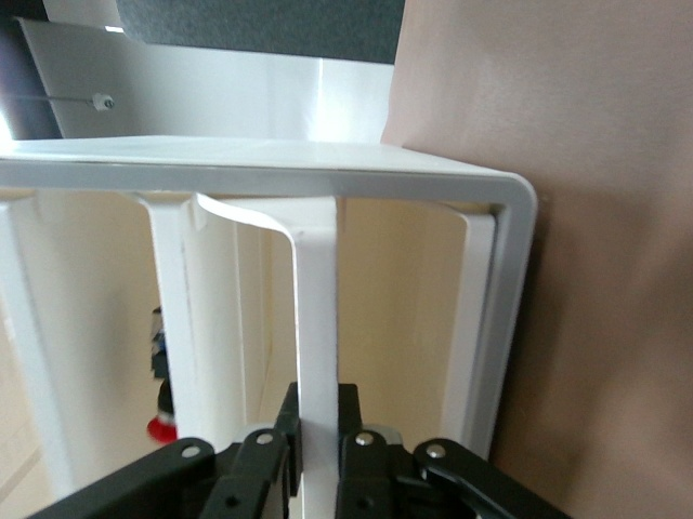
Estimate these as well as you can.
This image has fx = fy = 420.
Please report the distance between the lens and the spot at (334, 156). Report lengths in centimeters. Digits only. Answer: 21.1
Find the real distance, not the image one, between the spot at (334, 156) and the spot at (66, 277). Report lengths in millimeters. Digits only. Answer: 142
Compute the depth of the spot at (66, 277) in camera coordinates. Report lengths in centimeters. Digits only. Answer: 19.9
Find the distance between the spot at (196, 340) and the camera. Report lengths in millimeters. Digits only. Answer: 192
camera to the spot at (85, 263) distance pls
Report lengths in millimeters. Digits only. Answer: 212
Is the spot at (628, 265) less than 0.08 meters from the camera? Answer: no
